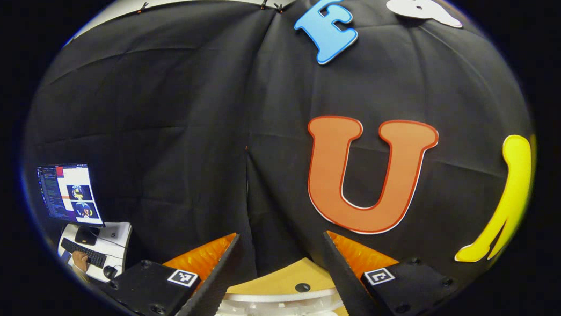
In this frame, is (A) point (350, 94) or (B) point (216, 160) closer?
(A) point (350, 94)

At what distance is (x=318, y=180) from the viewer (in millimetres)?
462

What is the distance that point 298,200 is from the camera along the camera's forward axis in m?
0.516

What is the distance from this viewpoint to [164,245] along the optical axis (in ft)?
1.970

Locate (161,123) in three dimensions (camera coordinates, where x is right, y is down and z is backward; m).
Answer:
(-0.447, -0.151, -0.520)

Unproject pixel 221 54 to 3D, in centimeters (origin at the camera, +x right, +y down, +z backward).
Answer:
(-23.3, -46.6, -53.2)

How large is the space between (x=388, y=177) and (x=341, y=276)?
303mm

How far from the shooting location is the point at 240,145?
2.089ft

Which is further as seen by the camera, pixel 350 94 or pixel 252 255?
pixel 252 255

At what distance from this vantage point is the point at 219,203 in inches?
25.58

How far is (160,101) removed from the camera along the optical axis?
0.498 metres

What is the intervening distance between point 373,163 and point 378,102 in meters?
0.157

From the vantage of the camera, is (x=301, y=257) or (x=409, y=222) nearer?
(x=409, y=222)

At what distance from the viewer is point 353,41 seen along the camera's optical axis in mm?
317

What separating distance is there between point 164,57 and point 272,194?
764mm

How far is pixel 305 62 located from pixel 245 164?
1.544 feet

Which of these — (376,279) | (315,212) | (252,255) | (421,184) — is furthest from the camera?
(252,255)

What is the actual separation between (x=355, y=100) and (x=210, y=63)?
0.542 meters

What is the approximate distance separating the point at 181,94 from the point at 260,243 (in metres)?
0.772

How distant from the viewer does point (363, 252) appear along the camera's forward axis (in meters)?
0.092

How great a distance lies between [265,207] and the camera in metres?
0.652

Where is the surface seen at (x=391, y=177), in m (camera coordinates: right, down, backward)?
(0.233, 0.045, -0.306)

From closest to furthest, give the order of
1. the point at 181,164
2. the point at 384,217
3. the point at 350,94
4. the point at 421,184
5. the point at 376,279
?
the point at 376,279 → the point at 421,184 → the point at 384,217 → the point at 350,94 → the point at 181,164
